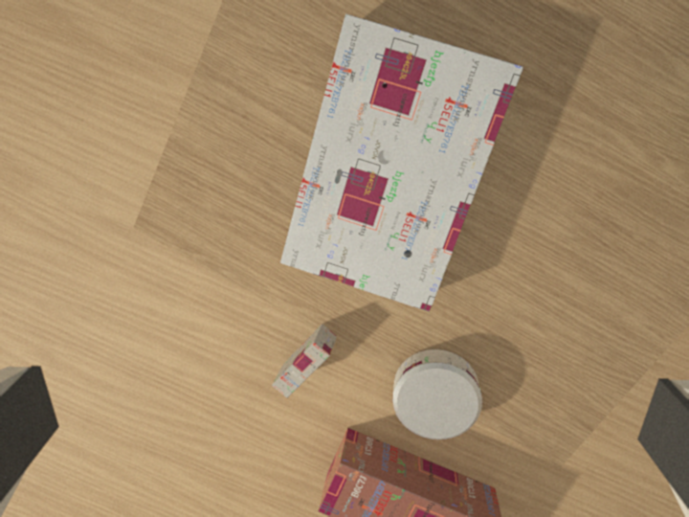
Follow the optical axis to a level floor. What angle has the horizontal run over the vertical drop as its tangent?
18 degrees
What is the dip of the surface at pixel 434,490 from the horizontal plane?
90 degrees
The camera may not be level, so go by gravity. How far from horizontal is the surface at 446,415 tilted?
0 degrees
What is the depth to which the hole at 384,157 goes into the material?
0.3 cm
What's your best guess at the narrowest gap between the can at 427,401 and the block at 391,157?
5.8 cm
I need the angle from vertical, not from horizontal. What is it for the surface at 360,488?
90 degrees
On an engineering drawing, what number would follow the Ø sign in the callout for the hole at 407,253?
0.7 cm
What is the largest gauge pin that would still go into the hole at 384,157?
1.1 cm
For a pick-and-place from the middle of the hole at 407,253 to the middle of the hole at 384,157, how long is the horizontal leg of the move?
8.4 cm
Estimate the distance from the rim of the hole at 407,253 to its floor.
0.8 cm
